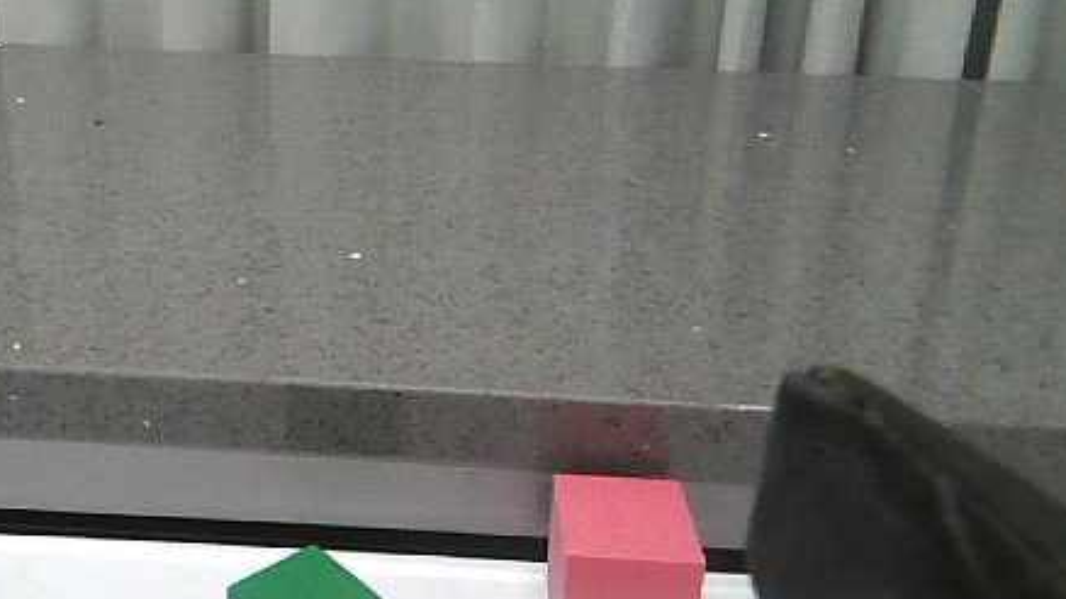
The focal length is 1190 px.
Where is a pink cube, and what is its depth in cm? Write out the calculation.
Location: (626, 556)
Opposite edges: (549, 569), (702, 578)
Size in the image = sqrt((702 - 549)^2 + (578 - 569)^2) = 153 px
Actual size: about 6.5 cm
Distance = focal length * actual size / size in the image = 1190 * 6.5 / 153 = 50.6 cm
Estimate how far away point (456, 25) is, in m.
1.184
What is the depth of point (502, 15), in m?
1.165
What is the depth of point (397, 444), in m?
0.588
